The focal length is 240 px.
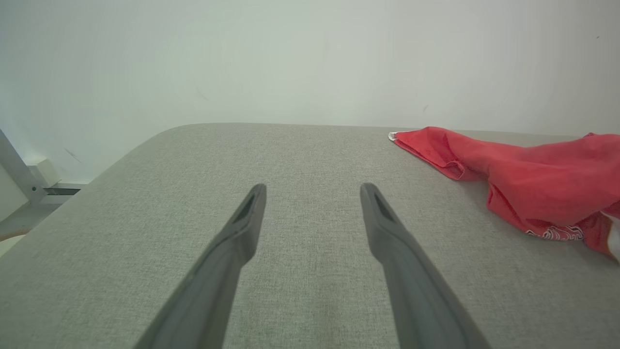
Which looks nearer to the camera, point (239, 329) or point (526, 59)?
point (239, 329)

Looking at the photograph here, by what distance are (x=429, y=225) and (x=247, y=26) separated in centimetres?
54.6

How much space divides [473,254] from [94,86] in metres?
0.850

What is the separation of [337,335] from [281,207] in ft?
0.428

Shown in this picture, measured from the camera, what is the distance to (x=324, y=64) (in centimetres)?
55.5

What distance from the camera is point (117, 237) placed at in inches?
8.90

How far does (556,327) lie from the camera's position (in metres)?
0.165

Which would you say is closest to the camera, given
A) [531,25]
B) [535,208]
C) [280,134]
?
[535,208]

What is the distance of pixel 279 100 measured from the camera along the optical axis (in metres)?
0.600

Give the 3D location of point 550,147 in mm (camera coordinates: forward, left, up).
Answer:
(251, -272, 42)

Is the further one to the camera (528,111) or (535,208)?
(528,111)

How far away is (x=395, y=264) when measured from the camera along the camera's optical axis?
0.241 feet

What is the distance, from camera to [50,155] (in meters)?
0.681

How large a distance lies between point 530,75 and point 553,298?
0.632 meters

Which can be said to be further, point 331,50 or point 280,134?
point 331,50

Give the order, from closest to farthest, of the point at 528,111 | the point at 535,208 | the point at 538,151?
1. the point at 535,208
2. the point at 538,151
3. the point at 528,111

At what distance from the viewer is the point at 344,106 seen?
60.8cm

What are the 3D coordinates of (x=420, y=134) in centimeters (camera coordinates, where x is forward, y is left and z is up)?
(37.7, -18.1, 7.9)

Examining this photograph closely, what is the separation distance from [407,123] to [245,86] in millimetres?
433

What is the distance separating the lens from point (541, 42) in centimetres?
51.8

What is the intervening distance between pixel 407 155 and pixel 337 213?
16.8cm

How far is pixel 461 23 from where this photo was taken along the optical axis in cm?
50.6

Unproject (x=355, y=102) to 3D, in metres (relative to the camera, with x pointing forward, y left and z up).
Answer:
(0.602, -0.121, 0.210)
